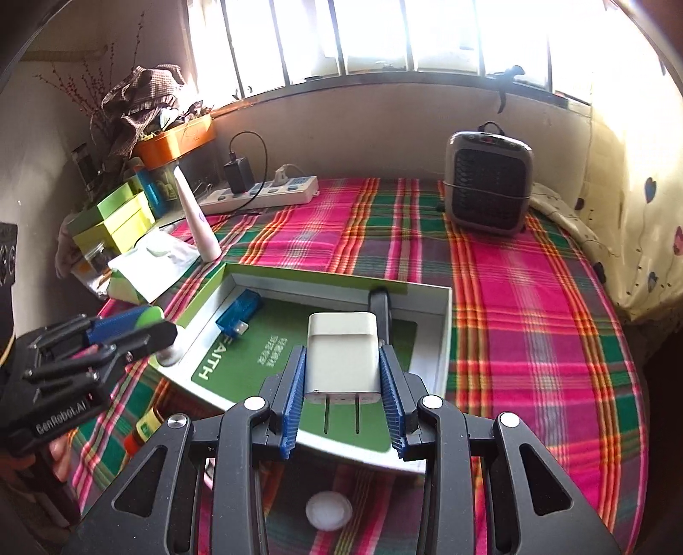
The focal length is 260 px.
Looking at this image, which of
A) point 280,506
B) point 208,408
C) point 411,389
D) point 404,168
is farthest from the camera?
point 404,168

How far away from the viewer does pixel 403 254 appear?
1.002ft

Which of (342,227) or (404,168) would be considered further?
(404,168)

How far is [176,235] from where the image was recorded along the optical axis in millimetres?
458

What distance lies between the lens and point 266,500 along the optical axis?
0.13m

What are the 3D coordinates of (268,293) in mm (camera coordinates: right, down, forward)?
(-78, 8, 283)

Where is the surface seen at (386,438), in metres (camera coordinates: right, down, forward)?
(0.033, 0.107, 0.161)

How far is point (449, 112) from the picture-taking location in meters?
0.38

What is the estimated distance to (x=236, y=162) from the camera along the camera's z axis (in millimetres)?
446

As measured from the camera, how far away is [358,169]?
1.759ft

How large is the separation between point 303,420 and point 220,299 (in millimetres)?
173

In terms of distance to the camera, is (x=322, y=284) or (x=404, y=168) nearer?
(x=322, y=284)

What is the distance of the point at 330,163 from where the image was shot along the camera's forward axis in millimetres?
551

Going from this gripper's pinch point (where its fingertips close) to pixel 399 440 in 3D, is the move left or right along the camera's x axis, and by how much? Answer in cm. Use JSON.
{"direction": "right", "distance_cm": 1.7}

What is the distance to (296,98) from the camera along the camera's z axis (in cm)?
47.3

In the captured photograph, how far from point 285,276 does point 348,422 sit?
0.505 feet

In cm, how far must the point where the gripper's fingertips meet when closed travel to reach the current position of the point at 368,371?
2.5

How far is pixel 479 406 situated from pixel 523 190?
0.25 metres

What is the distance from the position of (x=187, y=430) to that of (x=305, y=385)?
0.05 m

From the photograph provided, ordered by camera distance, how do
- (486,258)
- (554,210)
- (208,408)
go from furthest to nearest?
(554,210), (486,258), (208,408)

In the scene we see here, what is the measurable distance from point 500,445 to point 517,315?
0.21 meters

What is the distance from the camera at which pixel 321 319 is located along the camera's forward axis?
0.402 feet

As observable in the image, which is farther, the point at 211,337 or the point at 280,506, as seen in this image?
the point at 211,337

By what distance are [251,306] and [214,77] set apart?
26.99 inches

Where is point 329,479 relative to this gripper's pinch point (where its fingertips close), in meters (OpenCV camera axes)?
(-0.008, 0.095, 0.015)

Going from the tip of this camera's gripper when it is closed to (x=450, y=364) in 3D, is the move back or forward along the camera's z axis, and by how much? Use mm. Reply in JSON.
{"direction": "forward", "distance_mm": 66}

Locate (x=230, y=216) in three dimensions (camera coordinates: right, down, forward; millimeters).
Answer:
(-209, -135, 462)
